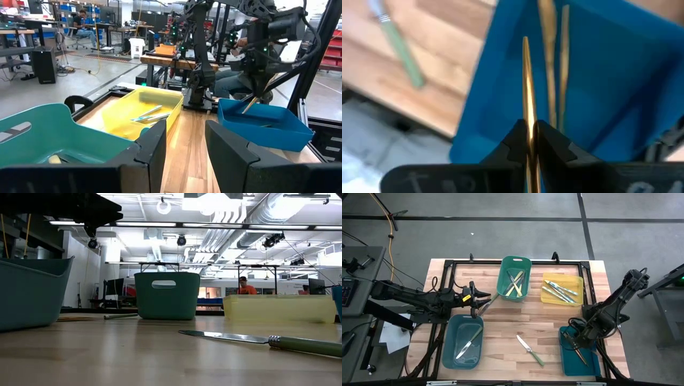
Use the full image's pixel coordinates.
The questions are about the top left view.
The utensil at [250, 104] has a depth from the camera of 576 mm.
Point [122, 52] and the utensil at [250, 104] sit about 5244 mm from each other.
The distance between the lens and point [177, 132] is 542 mm.
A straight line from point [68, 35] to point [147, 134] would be 6400 mm long.
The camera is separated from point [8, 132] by 313 mm.
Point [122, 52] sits 5301 mm from the camera.
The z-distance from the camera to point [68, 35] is 5281 mm.
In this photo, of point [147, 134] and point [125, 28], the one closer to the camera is point [147, 134].
